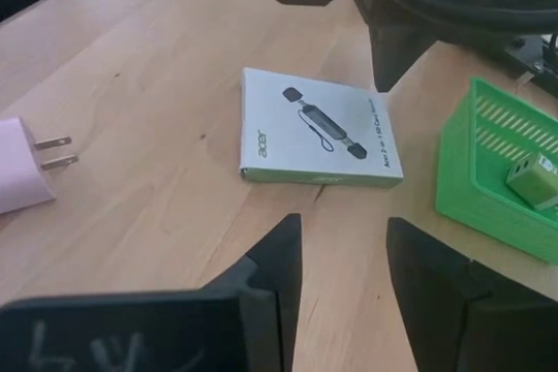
Would you agree or disagree that, from the camera's view, the pink charger is not on the gripper's right? Answer: Agree
Scanning the gripper right-to-left across the camera view, does it line up with the pink charger before or after crossing where it is now? Answer: After
